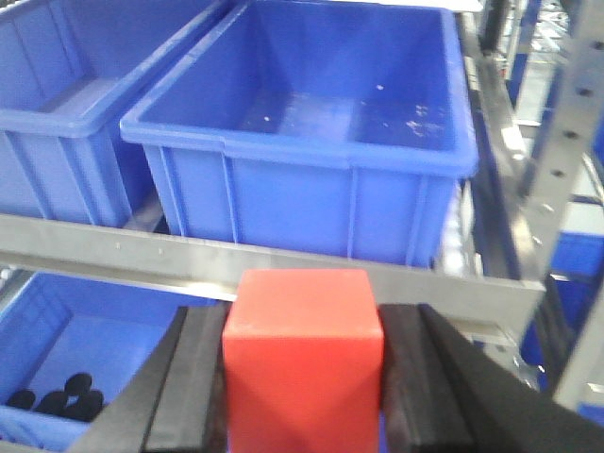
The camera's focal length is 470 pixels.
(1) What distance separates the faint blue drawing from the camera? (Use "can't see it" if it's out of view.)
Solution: can't see it
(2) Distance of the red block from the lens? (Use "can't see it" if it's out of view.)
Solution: Depth: 9.6 centimetres.
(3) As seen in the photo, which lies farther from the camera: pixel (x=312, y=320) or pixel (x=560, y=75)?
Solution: That's pixel (x=560, y=75).
